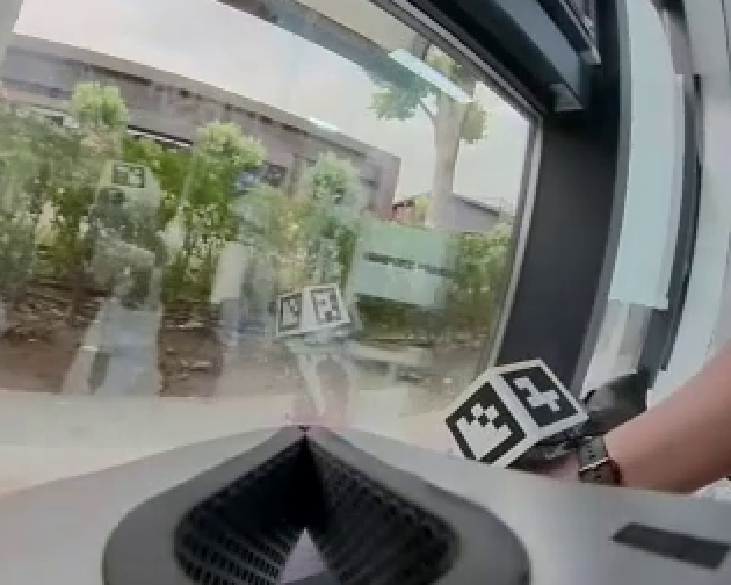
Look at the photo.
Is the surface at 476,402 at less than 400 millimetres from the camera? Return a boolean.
true
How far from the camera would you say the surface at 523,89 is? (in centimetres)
41.4 centimetres
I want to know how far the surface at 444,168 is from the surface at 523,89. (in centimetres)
17.0 centimetres
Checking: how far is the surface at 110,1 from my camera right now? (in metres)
0.158 metres
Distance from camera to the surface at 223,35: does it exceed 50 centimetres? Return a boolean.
false
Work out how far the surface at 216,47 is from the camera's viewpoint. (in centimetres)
21.8 centimetres
